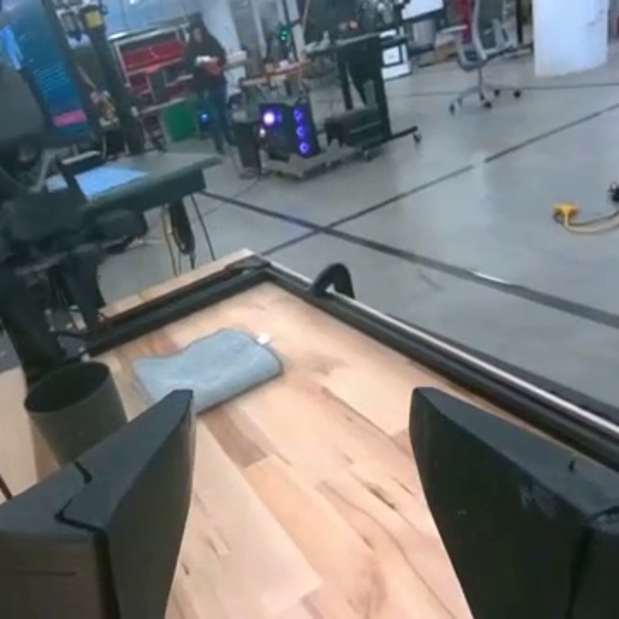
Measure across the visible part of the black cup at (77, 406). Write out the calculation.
Physical size ~ 7.0 cm
Opposite edges: (38, 430), (113, 385)
Apparent size = sqrt((113 - 38)**2 + (430 - 385)**2) = 87 px
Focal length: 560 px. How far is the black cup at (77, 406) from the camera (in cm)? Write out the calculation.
Depth = focal length * physical size / apparent size = 560 * 7.0 / 87 = 45.1 cm
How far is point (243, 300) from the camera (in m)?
0.872
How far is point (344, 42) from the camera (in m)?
4.581
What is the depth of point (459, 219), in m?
3.189
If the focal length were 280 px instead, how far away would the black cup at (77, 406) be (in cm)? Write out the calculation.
Depth = focal length * physical size / apparent size = 280 * 7.0 / 87 = 22.5 cm
